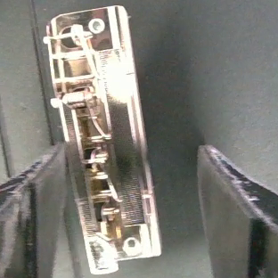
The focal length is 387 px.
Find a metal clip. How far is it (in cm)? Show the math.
Location: (103, 141)
Edges: (82, 10), (119, 260)
Apparent size = sqrt((119 - 82)^2 + (260 - 10)^2) = 253 px
Actual size: about 9.7 cm
Distance = focal length * actual size / apparent size = 387 * 9.7 / 253 = 14.8 cm
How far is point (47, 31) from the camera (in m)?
0.145
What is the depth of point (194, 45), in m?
0.145
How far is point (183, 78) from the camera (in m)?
0.147
